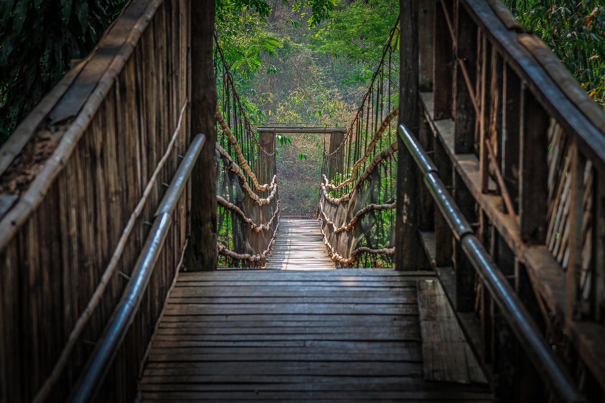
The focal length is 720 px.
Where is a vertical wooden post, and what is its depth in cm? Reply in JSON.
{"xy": [575, 234], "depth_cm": 270.8}
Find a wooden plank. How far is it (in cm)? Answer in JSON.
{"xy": [314, 395], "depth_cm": 339.4}
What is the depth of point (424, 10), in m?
4.13
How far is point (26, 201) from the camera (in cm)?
272.9
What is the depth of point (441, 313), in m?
3.77
